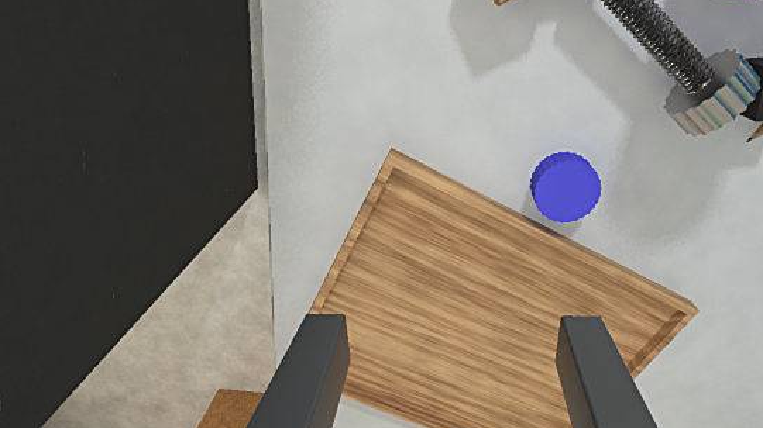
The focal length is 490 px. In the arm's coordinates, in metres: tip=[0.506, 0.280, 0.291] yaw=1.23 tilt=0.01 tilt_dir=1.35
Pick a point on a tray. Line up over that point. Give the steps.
Tray: at (477, 313)
Spot straight below the gripper: (448, 103)
Error right in the image: about 0.023 m
Error up in the image: about -0.165 m
Image right, in the arm's axes = (cos(yaw), sin(yaw)) = (cos(1.23), sin(1.23)) = (0.334, 0.942)
Image up, in the arm's axes = (-sin(yaw), cos(yaw)) = (-0.942, 0.334)
Move = error right * image right + error up * image up = 0.023 * (0.334, 0.942) + (-0.165) * (-0.942, 0.334) = (0.163, -0.033) m
Target = tip + move = (0.506, 0.280) + (0.163, -0.033) = (0.669, 0.247) m
Length of the move = sqrt(0.163^2 + (-0.033)^2) = 0.166 m
Lined up already (within 0.02 m)? 0.166 >= 0.02, so no
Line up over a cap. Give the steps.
Cap: at (564, 187)
Spot straight below the gripper: (448, 103)
Error right in the image: about 0.077 m
Error up in the image: about -0.051 m
Image right, in the arm's axes = (cos(yaw), sin(yaw)) = (cos(1.23), sin(1.23)) = (0.334, 0.942)
Image up, in the arm's axes = (-sin(yaw), cos(yaw)) = (-0.942, 0.334)
Move = error right * image right + error up * image up = 0.077 * (0.334, 0.942) + (-0.051) * (-0.942, 0.334) = (0.074, 0.056) m
Target = tip + move = (0.506, 0.280) + (0.074, 0.056) = (0.580, 0.336) m
Length of the move = sqrt(0.074^2 + 0.056^2) = 0.093 m
Lined up already (within 0.02 m)? 0.093 >= 0.02, so no
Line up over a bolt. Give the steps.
Bolt: at (698, 80)
Spot straight below the gripper: (448, 103)
Error right in the image: about 0.143 m
Error up in the image: about 0.020 m
Image right, in the arm's axes = (cos(yaw), sin(yaw)) = (cos(1.23), sin(1.23)) = (0.334, 0.942)
Image up, in the arm's axes = (-sin(yaw), cos(yaw)) = (-0.942, 0.334)
Move = error right * image right + error up * image up = 0.143 * (0.334, 0.942) + 0.020 * (-0.942, 0.334) = (0.029, 0.141) m
Target = tip + move = (0.506, 0.280) + (0.029, 0.141) = (0.535, 0.421) m
Length of the move = sqrt(0.029^2 + 0.141^2) = 0.144 m
Lined up already (within 0.02 m)? 0.144 >= 0.02, so no
